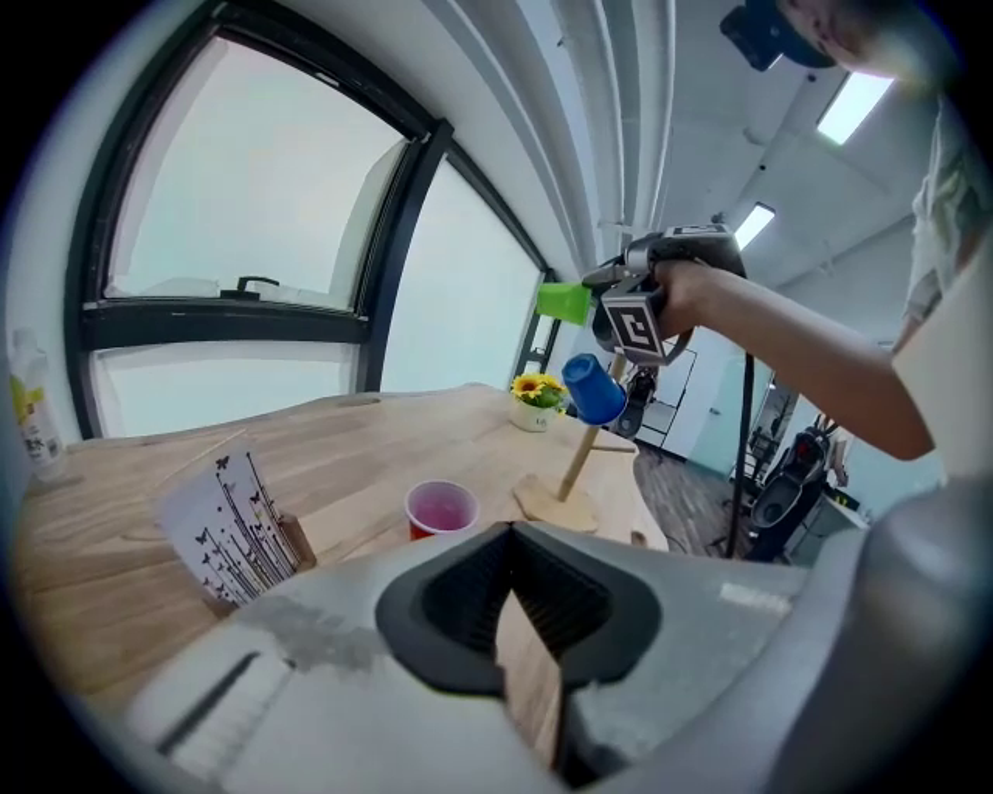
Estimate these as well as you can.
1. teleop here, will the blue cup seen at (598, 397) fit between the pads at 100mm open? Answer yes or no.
yes
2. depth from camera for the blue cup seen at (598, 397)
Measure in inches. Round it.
Estimated at 11in.
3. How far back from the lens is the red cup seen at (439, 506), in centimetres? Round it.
Estimated at 25cm.
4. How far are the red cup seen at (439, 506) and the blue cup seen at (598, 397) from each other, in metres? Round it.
Best guess: 0.22m.
